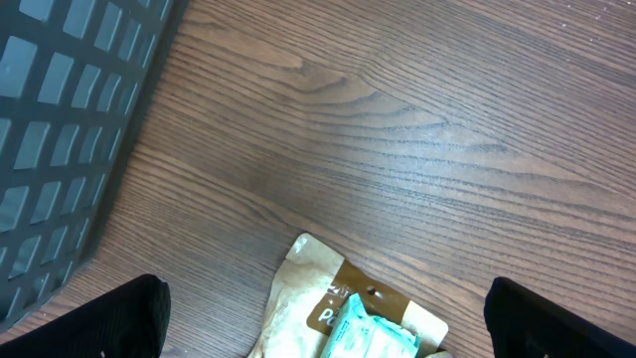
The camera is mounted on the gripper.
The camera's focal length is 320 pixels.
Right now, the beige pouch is 17.9 cm from the gripper tips.
